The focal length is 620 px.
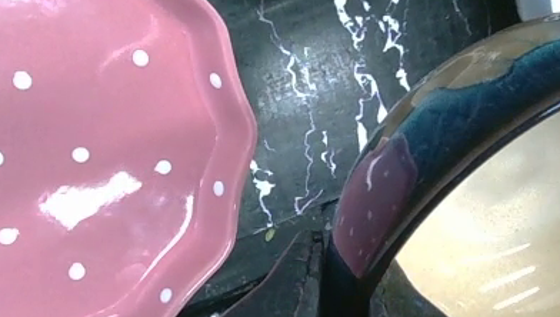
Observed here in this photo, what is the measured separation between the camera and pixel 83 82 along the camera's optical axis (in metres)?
0.253

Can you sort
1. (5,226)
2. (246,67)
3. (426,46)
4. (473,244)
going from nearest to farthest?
(473,244), (5,226), (246,67), (426,46)

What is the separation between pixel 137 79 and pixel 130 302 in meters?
0.094

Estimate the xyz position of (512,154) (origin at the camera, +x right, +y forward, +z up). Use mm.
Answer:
(63, 162, 1)

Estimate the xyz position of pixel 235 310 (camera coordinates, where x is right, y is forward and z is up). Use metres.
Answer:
(-0.007, 0.098, -0.024)

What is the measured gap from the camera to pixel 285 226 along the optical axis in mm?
350

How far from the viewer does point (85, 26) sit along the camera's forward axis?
249 mm

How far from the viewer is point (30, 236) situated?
0.256 metres

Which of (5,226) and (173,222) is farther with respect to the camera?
(173,222)

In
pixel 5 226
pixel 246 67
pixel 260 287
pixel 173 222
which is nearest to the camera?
pixel 260 287

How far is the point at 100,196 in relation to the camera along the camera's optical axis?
0.862 feet

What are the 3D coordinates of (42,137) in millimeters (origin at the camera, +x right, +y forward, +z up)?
(-91, 251, 8)

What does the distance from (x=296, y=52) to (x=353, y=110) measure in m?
0.047

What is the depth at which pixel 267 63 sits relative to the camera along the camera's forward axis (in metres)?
0.324

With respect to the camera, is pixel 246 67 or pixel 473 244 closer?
pixel 473 244

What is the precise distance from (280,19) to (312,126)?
0.195 ft

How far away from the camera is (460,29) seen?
356 millimetres

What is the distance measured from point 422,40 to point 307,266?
0.259 m

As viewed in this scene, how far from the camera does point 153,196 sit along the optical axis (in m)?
0.270

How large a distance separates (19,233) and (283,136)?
0.139m

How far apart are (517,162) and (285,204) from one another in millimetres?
195

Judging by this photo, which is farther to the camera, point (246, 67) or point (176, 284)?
point (246, 67)

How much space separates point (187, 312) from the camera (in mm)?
347
